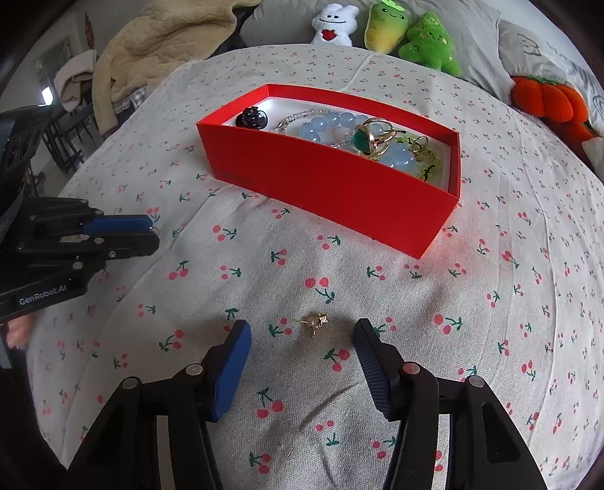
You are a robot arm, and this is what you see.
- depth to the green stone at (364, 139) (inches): 4.9
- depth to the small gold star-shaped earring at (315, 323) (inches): 4.7
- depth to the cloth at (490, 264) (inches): 5.0
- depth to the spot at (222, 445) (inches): 3.2
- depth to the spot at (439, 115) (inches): 8.9
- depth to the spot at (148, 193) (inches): 6.9
